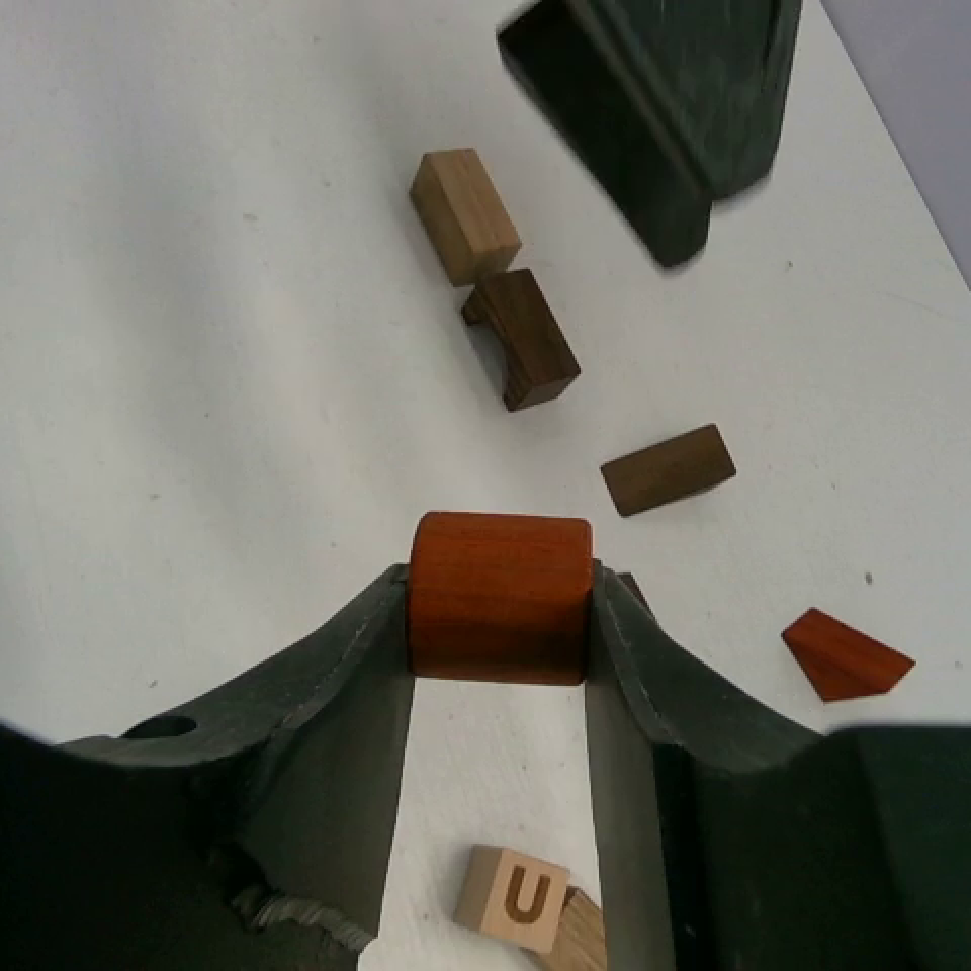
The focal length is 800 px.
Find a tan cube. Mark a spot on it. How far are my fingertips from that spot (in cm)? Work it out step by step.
Where the fingertips would meet: pixel (501, 585), depth ≈ 14.9 cm
Tan cube: pixel (514, 891), depth ≈ 28.8 cm
Forward = object depth − fingertip depth = 28.8 − 14.9 = 13.9 cm
Right of the fingertips ≈ -0.1 cm
Down from the fingertips ≈ 12.7 cm
Total distance = √(forward² + right² + down²) = √(13.9² + (-0.1)² + 12.7²) = 18.8 cm
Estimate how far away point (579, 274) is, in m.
0.44
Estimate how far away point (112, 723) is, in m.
0.28
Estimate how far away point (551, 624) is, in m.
0.12
